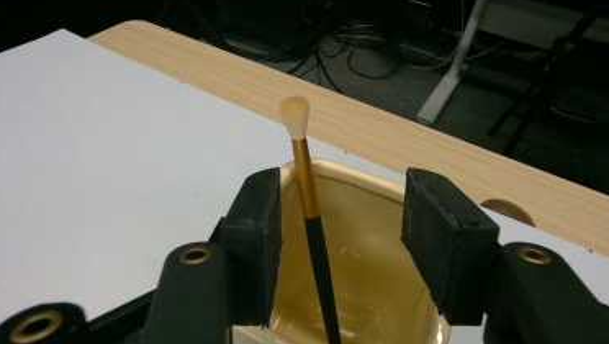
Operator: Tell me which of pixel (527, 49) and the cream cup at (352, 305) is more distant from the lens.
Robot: pixel (527, 49)
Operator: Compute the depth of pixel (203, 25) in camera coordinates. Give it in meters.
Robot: 1.396 meters
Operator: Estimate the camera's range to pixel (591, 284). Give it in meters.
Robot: 0.238 meters
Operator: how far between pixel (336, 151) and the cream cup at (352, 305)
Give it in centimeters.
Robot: 14.4 centimeters
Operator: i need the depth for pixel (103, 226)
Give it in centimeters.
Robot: 26.1 centimeters
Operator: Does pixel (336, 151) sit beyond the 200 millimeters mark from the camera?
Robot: yes
